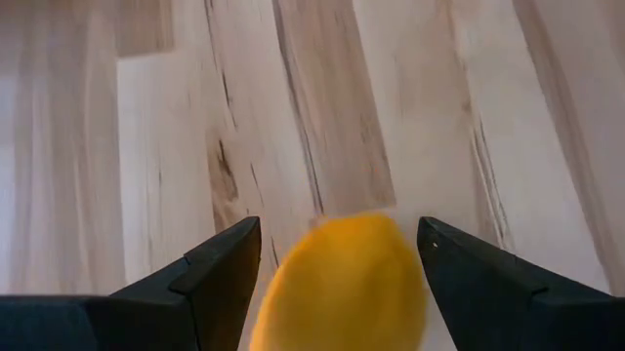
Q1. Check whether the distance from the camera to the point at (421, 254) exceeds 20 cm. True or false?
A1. False.

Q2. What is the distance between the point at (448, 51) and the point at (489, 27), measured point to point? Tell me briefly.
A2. 2.7 cm or so.

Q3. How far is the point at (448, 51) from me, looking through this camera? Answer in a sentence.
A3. It's 16.3 cm away.

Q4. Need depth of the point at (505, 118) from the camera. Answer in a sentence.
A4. I'd estimate 15.6 cm.

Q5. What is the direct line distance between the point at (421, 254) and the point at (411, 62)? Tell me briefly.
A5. roughly 10.5 cm

